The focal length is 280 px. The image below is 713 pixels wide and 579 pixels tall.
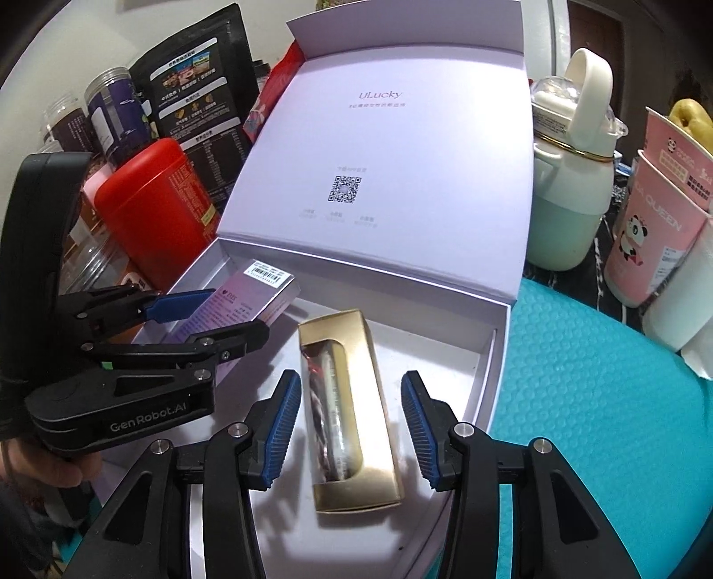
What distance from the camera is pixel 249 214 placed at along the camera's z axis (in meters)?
0.192

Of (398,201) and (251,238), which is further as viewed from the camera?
(251,238)

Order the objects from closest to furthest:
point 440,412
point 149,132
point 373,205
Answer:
1. point 440,412
2. point 373,205
3. point 149,132

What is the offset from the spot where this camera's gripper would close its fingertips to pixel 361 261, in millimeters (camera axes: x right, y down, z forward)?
(5, -61, 24)

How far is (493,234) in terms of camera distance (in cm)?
12.6

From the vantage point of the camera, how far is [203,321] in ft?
0.521

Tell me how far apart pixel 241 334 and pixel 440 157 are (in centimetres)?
15.4

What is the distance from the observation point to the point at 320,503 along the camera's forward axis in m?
0.093

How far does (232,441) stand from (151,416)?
0.124 feet

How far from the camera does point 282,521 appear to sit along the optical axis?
0.122 meters

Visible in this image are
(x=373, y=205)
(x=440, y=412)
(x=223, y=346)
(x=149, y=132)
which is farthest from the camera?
(x=149, y=132)

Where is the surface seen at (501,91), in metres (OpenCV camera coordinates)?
(0.105, -0.149, 0.127)

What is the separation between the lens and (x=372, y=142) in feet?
0.521

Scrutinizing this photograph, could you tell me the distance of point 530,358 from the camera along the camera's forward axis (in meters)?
0.152

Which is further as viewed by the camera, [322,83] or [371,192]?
[322,83]

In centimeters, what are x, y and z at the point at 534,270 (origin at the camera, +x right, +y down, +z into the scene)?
(16.5, -3.0, 20.7)

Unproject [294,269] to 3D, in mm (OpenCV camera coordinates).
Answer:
(-39, -24, 187)

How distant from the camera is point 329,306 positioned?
0.204m

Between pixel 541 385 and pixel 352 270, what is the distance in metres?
0.143

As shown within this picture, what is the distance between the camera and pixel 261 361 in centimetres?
19.1

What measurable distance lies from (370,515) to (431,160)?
207mm

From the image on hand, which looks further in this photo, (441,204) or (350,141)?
(350,141)

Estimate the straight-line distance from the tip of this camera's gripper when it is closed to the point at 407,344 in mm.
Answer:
62

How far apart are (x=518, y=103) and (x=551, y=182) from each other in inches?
2.34

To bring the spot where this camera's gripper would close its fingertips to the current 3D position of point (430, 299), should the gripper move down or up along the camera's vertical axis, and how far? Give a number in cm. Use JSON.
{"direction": "up", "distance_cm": 3.9}

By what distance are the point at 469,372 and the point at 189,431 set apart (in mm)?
203

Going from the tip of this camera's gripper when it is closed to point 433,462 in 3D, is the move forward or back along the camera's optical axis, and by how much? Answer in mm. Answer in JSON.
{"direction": "back", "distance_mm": 62}
